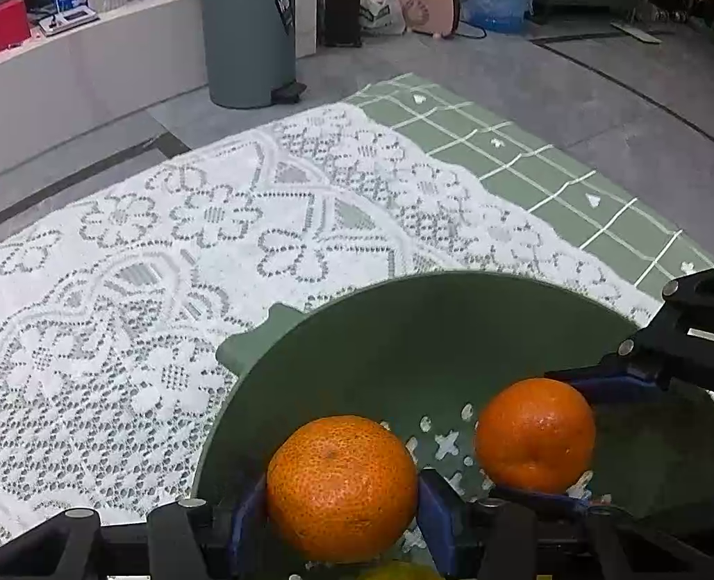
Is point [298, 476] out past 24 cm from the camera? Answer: No
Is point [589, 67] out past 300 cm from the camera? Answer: No
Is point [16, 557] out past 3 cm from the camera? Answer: Yes
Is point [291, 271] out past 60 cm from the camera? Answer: No
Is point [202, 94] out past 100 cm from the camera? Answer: Yes
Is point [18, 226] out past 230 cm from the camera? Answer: No
